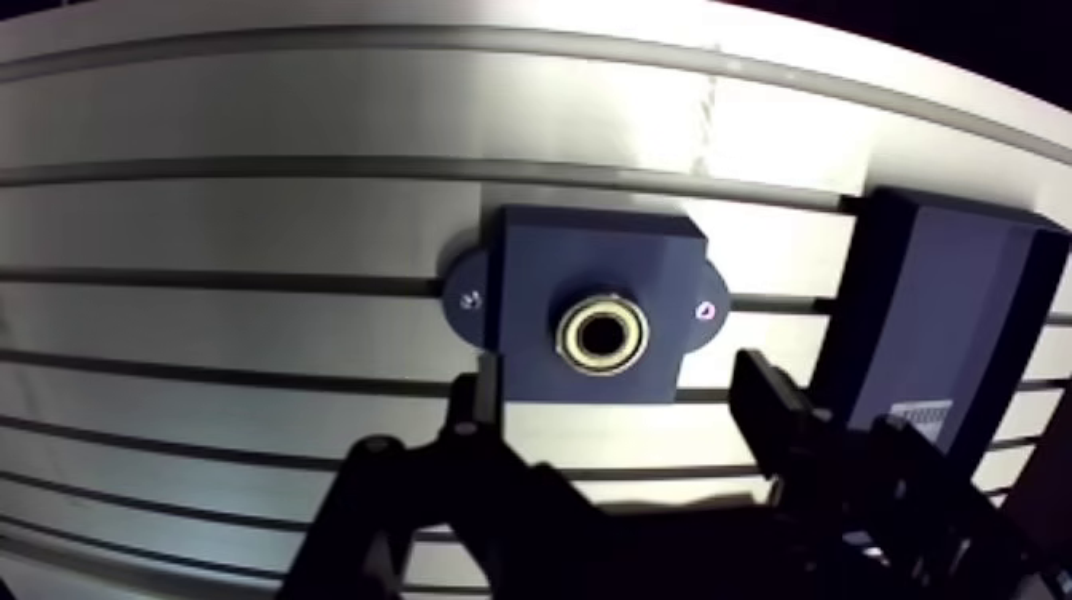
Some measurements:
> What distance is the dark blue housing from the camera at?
21.8 centimetres.
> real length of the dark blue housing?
11.9 centimetres.
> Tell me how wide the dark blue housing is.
7.7 centimetres.
